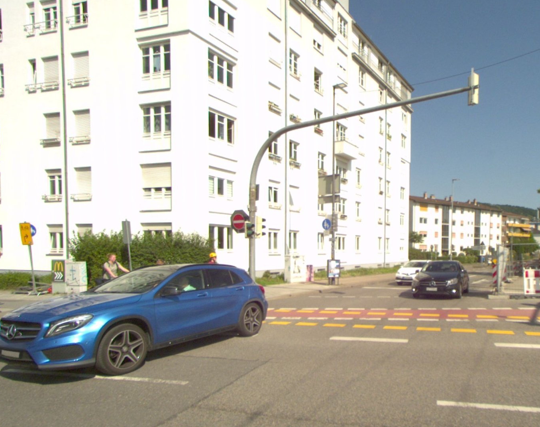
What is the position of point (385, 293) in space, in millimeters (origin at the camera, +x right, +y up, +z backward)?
(5552, -3745, -16227)

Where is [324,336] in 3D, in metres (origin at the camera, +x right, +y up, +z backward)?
(1.19, -2.63, -7.46)

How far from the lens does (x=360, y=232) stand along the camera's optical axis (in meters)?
28.9

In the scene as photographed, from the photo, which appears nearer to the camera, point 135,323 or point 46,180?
point 135,323

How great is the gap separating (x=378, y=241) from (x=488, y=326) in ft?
84.4

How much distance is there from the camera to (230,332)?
22.3ft

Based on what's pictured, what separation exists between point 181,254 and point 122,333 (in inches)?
441

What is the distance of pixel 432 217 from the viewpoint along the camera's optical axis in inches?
2879

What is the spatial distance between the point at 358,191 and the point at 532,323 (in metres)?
22.0

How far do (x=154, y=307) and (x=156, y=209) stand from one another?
13.7 meters

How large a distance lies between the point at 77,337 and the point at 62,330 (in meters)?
0.20

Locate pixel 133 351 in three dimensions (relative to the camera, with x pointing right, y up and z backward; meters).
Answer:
(-1.85, -1.96, -5.37)

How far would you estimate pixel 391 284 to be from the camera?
21644 millimetres

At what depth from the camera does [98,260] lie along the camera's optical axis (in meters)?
16.7

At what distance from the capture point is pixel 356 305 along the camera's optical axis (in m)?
12.1

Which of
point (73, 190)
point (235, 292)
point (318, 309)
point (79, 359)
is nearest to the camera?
point (79, 359)

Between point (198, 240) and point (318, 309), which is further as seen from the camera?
point (198, 240)

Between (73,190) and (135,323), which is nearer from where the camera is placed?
(135,323)

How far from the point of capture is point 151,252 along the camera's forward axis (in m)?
16.6

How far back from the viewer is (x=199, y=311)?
6295 mm

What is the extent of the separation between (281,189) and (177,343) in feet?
56.7

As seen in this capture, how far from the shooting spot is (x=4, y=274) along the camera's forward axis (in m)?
22.8

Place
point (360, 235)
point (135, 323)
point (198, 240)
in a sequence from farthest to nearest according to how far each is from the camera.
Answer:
point (360, 235) → point (198, 240) → point (135, 323)
